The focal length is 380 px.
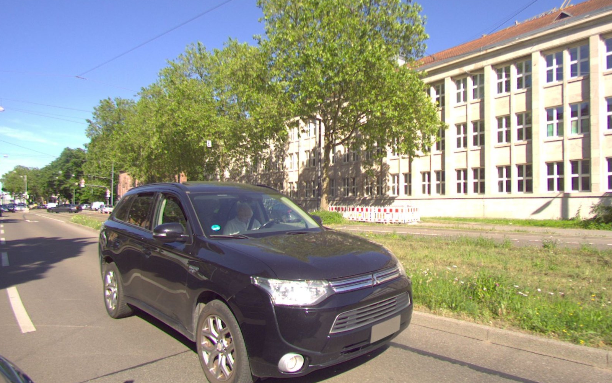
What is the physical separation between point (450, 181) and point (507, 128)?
593 cm

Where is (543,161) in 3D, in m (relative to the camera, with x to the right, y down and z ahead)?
(15.65, -1.90, 24.48)

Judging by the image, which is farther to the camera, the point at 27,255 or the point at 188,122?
the point at 188,122

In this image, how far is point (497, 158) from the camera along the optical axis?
2698 centimetres

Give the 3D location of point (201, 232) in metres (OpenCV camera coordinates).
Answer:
(-1.44, 0.55, 5.30)

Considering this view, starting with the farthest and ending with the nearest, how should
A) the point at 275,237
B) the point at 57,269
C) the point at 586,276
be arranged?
the point at 57,269
the point at 586,276
the point at 275,237

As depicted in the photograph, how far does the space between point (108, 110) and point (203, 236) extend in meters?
69.3

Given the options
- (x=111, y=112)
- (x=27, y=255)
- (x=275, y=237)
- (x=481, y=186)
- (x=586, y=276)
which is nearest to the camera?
(x=275, y=237)

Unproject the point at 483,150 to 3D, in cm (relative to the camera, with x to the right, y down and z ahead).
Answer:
(1331, -300, 2798)

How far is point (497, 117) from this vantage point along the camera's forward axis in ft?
88.8

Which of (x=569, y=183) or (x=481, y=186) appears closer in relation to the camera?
(x=569, y=183)

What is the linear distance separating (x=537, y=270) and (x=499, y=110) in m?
23.1

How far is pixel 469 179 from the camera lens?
34815 mm

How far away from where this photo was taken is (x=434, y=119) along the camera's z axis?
68.9 ft

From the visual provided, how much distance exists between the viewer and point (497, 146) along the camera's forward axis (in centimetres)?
2727

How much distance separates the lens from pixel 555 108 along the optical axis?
24035 mm

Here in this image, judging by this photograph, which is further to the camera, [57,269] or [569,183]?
[569,183]

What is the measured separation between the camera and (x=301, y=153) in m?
45.6

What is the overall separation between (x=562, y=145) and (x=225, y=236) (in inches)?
1004

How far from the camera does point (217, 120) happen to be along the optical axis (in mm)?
39710

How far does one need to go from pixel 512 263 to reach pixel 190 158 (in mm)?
42215

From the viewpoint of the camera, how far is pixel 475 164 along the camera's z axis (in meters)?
28.3

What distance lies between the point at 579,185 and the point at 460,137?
351 inches
